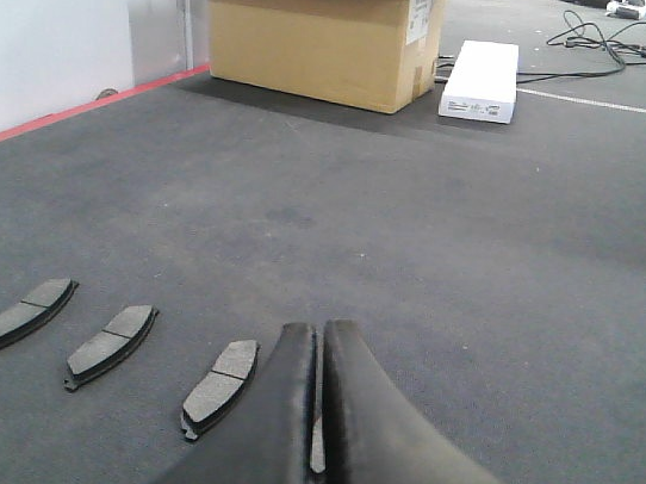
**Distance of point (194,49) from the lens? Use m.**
About 1.435 m.

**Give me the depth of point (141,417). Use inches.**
It's 18.7 in away.

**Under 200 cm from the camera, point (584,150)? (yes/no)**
Yes.

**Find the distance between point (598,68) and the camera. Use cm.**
Approximately 160.9 cm.

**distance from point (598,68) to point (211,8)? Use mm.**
roughly 1049 mm

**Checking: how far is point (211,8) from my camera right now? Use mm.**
Close to 1253 mm.

